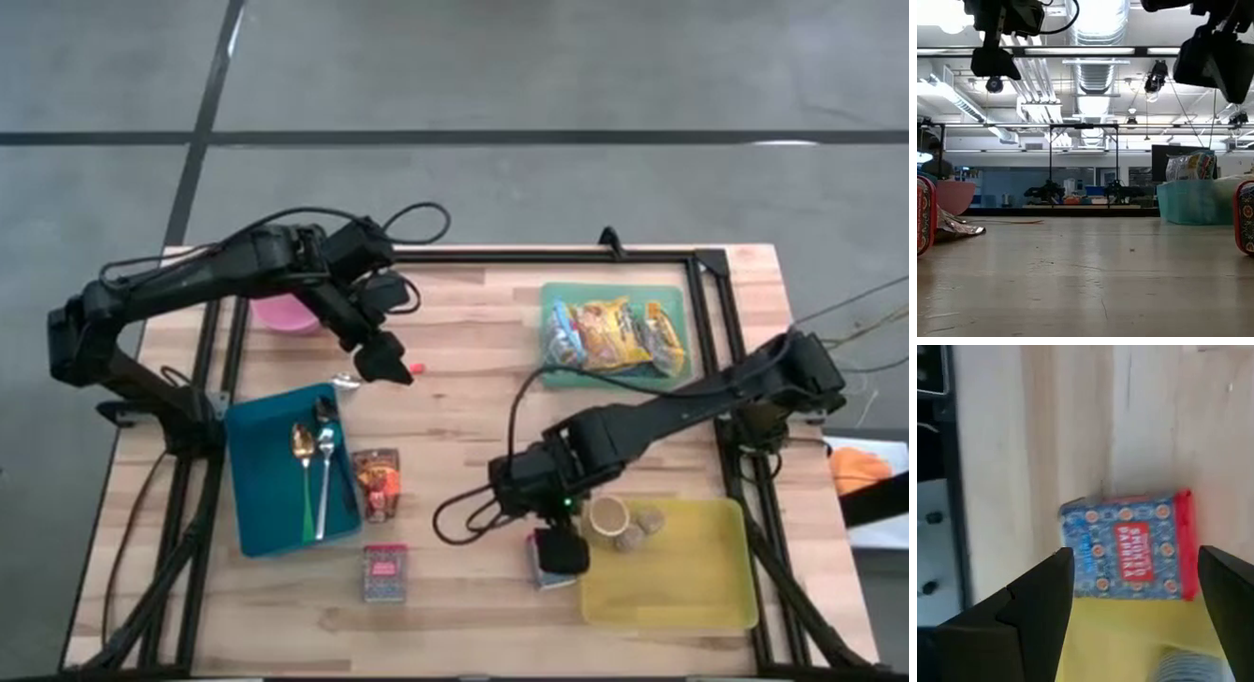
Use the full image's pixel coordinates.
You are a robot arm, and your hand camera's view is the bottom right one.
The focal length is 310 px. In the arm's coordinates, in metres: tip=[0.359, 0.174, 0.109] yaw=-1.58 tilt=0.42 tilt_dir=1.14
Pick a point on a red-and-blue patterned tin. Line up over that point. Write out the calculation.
Red-and-blue patterned tin: at (1129, 559)
Where the gripper would land: (1178, 525)
Gap right in the image ≈ -0.028 m
Gap up in the image ≈ -0.023 m
Image right, in the arm's axes = (cos(yaw), sin(yaw)) = (cos(-1.58), sin(-1.58)) = (-0.009, -1.000)
Image up, in the arm's axes = (-sin(yaw), cos(yaw)) = (1.000, -0.009)
Move = gap right × image right + gap up × image up = -0.028 × (-0.009, -1.000) + (-0.023) × (1.000, -0.009) = (-0.023, 0.028) m
New position = tip + move = (0.359, 0.174) + (-0.023, 0.028) = (0.336, 0.202) m
Distance to move = √((-0.023)² + 0.028²) = 0.036 m
Already lined up (within 0.02 m)? 0.036 ≥ 0.02, so no
